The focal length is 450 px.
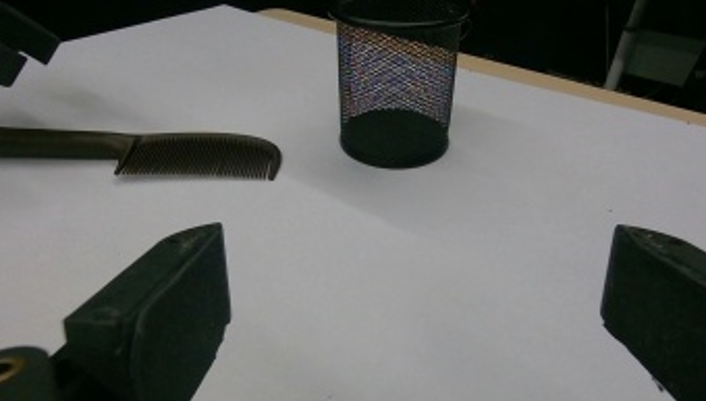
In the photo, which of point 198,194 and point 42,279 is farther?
point 198,194

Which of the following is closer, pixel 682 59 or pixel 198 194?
pixel 198 194

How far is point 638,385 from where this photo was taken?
0.595ft

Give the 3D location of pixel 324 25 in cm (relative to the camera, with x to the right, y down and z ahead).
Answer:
(-3.9, -24.7, 65.1)

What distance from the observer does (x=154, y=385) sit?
0.227 ft

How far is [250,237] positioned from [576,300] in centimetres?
17.8

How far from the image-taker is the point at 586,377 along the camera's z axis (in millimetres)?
186

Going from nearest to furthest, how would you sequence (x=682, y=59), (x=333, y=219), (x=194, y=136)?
(x=333, y=219)
(x=194, y=136)
(x=682, y=59)

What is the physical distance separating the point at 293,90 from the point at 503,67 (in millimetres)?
257

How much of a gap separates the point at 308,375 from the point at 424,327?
0.06 m

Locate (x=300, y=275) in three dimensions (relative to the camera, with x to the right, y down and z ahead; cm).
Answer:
(-2.7, 3.9, 23.8)

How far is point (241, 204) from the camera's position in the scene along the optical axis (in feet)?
0.94

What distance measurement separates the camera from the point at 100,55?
0.50 m

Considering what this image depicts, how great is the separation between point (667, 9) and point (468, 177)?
1453mm

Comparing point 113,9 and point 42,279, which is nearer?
point 42,279

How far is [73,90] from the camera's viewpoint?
427 millimetres

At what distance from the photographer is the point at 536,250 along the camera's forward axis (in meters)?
0.25

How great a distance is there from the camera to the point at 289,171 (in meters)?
0.32

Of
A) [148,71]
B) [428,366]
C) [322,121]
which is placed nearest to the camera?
[428,366]

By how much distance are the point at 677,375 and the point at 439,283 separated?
0.16 m

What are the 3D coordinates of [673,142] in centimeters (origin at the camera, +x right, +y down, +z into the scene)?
(25.2, -4.6, 34.1)

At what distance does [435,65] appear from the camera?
0.915 feet

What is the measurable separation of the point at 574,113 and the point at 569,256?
0.628 feet
